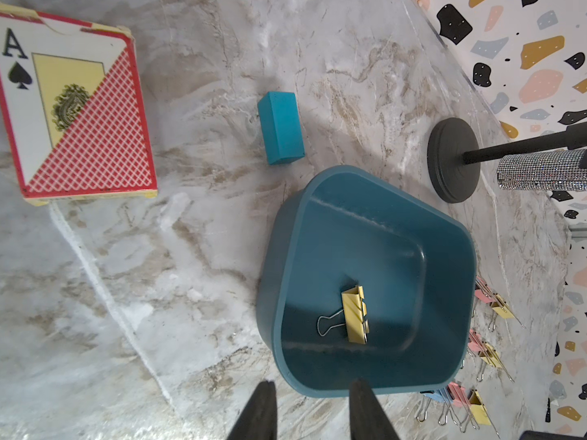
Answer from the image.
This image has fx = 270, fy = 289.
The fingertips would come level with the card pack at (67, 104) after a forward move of 11 cm.
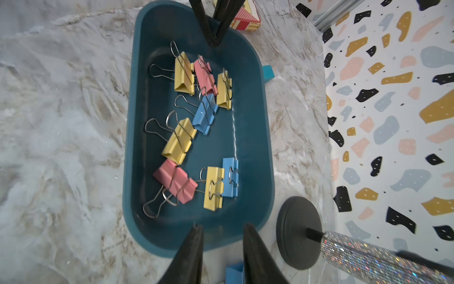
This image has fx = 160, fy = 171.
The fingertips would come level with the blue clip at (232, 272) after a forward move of 5 cm.
